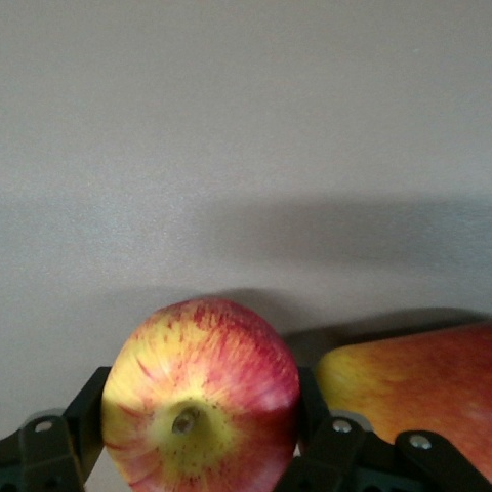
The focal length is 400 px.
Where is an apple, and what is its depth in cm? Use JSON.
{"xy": [200, 400], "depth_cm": 12.0}
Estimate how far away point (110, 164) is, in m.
0.19
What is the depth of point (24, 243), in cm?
20.0
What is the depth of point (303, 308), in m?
0.18
